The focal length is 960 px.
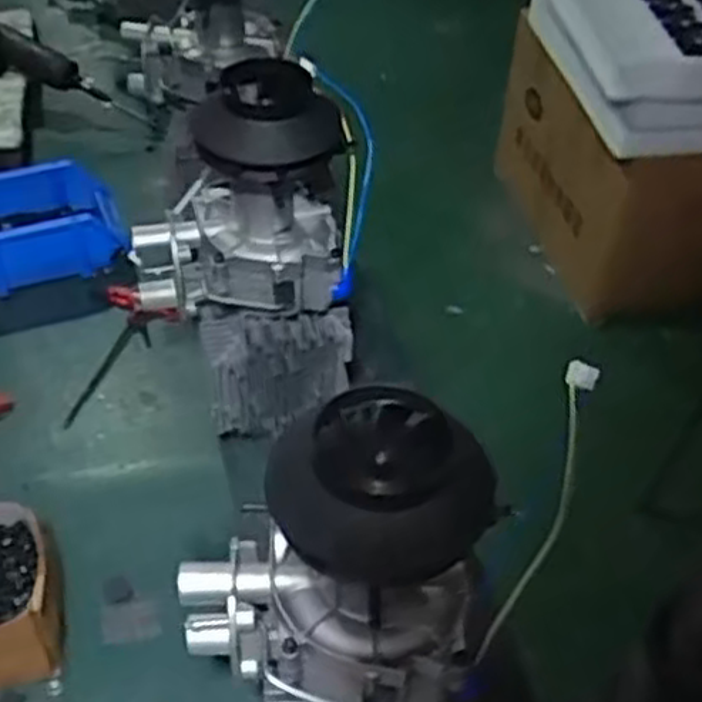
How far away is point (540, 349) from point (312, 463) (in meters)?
1.758

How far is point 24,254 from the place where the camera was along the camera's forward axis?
0.999 metres

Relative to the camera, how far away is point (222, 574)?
0.512 metres

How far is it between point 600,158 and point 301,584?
1.604 m

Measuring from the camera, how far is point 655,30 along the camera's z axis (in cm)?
170.2

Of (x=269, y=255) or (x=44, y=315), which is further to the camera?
(x=44, y=315)

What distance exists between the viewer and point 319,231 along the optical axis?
2.442 ft

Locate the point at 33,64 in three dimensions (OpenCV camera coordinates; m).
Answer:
(-0.417, -0.375, 1.251)

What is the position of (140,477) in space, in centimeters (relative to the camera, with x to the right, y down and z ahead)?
(-19.1, 11.5, 85.6)

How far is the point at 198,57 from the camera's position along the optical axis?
0.937 meters

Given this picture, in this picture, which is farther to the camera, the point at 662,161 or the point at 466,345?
the point at 466,345

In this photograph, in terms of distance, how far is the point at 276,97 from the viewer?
68.6 centimetres

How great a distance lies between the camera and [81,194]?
1097mm

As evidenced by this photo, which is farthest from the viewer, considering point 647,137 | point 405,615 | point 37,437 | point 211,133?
point 647,137

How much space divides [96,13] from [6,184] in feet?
1.805

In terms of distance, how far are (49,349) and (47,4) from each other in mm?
774

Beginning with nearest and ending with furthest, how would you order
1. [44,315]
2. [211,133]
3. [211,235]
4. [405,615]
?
[405,615] → [211,133] → [211,235] → [44,315]

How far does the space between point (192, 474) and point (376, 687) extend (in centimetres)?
41.4

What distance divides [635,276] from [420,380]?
1.579ft

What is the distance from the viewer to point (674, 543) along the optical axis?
1579mm

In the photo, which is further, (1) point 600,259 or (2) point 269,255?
(1) point 600,259

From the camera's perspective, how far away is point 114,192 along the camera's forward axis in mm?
1131

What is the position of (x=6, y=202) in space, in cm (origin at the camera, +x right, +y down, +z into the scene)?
(-39.0, -16.8, 107.0)
